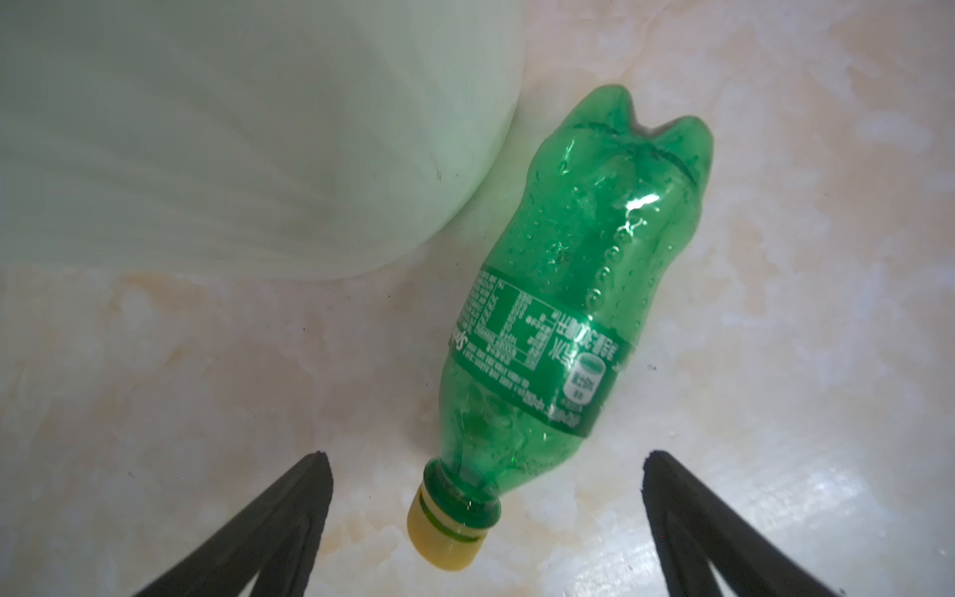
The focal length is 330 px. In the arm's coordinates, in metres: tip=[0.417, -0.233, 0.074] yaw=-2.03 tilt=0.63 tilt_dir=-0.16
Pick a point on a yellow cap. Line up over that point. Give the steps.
Yellow cap: pixel (445, 540)
Going straight down, the gripper lands at: (488, 460)
Offset right in the picture ≈ -0.018 m
Offset up in the picture ≈ -0.030 m
Picture right, in the arm's axes = (cos(yaw), sin(yaw)) = (cos(-2.03), sin(-2.03)) = (-0.443, -0.896)
Picture up, in the arm's axes = (-sin(yaw), cos(yaw)) = (0.896, -0.443)
Move = offset right * picture right + offset up * picture up = -0.018 * (-0.443, -0.896) + (-0.030) * (0.896, -0.443) = (-0.019, 0.029) m
Target = tip + move = (0.417, -0.233) + (-0.019, 0.029) = (0.398, -0.204) m
Distance to move = sqrt((-0.019)^2 + 0.029^2) = 0.035 m
Lined up to begin with (within 0.02 m)? 0.035 >= 0.02, so no
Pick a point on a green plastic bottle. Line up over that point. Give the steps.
Green plastic bottle: pixel (605, 220)
Going straight down, the gripper lands at: (488, 460)
Offset right in the picture ≈ 0.038 m
Offset up in the picture ≈ 0.070 m
Picture right, in the arm's axes = (cos(yaw), sin(yaw)) = (cos(-2.03), sin(-2.03)) = (-0.443, -0.896)
Picture up, in the arm's axes = (-sin(yaw), cos(yaw)) = (0.896, -0.443)
Move = offset right * picture right + offset up * picture up = 0.038 * (-0.443, -0.896) + 0.070 * (0.896, -0.443) = (0.046, -0.065) m
Target = tip + move = (0.417, -0.233) + (0.046, -0.065) = (0.463, -0.298) m
Distance to move = sqrt(0.046^2 + (-0.065)^2) = 0.080 m
Lined up to begin with (within 0.02 m)? 0.080 >= 0.02, so no
